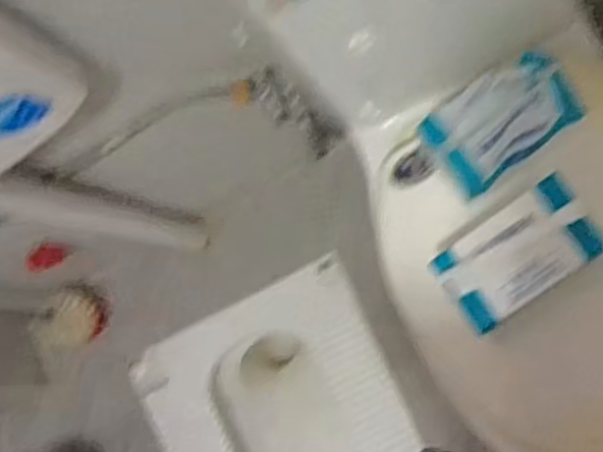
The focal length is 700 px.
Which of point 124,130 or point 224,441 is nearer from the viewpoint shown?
point 124,130

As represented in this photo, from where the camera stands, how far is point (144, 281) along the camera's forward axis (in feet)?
4.242

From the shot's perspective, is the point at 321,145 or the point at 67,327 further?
the point at 67,327

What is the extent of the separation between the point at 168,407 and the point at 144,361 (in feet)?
0.314

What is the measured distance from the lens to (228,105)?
122.2 cm

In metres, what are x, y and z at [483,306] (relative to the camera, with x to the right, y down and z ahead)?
(0.177, 0.078, 0.657)

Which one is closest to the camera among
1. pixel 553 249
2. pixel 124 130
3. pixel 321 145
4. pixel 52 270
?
pixel 553 249

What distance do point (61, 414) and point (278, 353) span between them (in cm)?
40.5

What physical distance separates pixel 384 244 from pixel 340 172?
56.4 cm

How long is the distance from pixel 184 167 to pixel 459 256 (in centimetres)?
66.6

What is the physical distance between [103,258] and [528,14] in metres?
0.794

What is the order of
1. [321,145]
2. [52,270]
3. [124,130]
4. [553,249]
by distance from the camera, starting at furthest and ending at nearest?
[52,270] → [321,145] → [124,130] → [553,249]

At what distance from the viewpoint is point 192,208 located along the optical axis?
4.158ft

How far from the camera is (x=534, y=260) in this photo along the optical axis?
24.93 inches

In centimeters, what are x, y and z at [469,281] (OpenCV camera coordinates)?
(16.3, 5.3, 65.8)

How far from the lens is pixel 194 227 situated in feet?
4.215

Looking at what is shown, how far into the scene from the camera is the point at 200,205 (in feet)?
4.173

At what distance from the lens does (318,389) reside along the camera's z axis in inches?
48.35

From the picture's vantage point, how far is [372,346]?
3.938ft

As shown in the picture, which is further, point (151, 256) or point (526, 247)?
point (151, 256)

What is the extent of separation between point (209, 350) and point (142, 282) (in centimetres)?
17.2

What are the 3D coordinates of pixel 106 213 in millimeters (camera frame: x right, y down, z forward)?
(-300, -15, 1195)

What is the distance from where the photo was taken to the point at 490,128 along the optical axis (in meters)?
0.673
